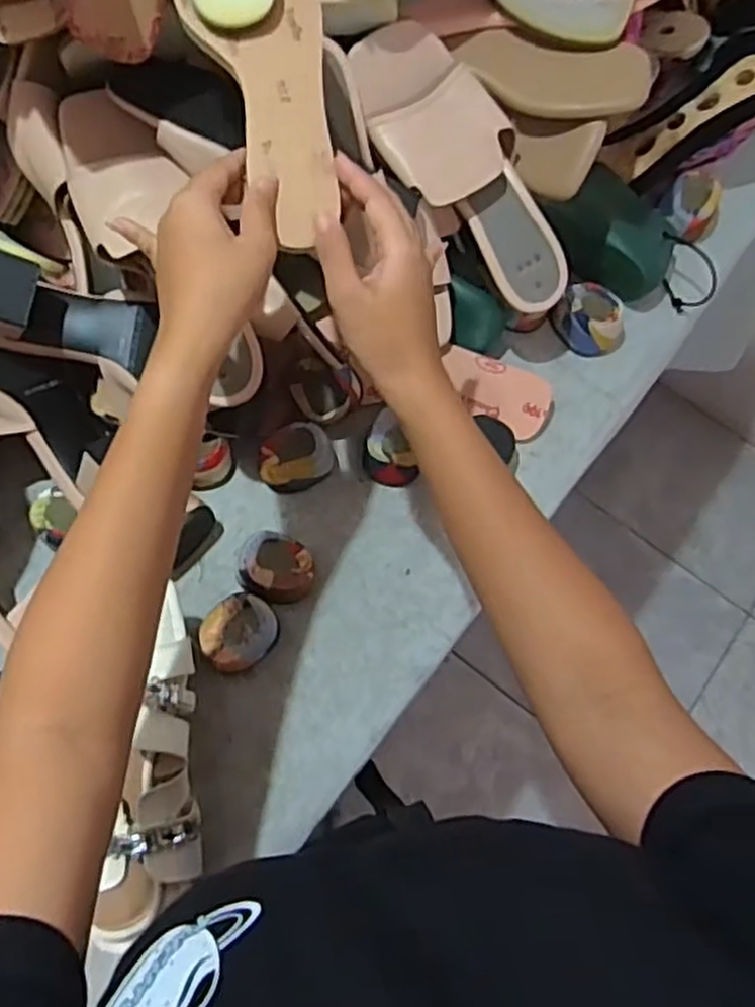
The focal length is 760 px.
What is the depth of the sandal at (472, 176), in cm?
60.0
